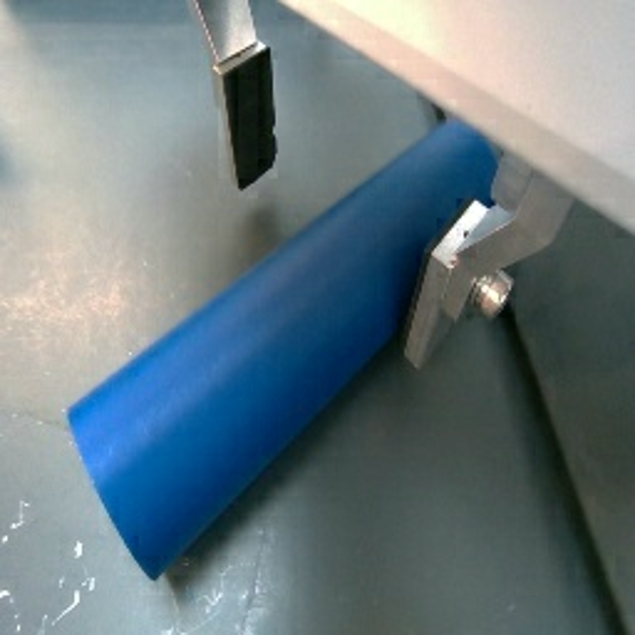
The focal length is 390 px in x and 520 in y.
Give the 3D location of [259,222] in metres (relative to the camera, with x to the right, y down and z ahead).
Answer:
(-0.023, -0.032, 0.172)

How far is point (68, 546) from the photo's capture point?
0.368 feet

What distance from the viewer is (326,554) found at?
0.115 metres

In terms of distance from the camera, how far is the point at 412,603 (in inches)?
4.37

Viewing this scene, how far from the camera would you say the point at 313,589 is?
11.1cm

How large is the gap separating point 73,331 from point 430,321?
12.8 centimetres

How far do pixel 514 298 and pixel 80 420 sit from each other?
0.147 metres

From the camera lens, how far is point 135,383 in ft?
0.307

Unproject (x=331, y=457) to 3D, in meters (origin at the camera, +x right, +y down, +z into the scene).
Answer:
(0.007, 0.035, 0.128)

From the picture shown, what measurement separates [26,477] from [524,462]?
6.38 inches

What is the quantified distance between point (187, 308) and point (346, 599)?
9.5 centimetres

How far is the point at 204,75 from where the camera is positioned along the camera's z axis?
21.9 centimetres

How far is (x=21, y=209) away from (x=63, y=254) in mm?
31

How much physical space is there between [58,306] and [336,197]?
121 millimetres

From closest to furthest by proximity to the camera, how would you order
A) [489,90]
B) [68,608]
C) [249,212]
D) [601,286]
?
[489,90], [68,608], [601,286], [249,212]

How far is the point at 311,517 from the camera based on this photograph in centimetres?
12.0

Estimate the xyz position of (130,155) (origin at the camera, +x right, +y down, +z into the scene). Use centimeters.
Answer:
(-8.8, -5.9, 18.7)

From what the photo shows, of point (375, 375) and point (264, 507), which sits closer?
point (264, 507)

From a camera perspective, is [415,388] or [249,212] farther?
[249,212]

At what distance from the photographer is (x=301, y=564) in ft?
0.374

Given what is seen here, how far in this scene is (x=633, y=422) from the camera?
0.113 metres

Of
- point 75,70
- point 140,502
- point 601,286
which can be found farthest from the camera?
point 75,70

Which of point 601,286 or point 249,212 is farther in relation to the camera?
point 249,212
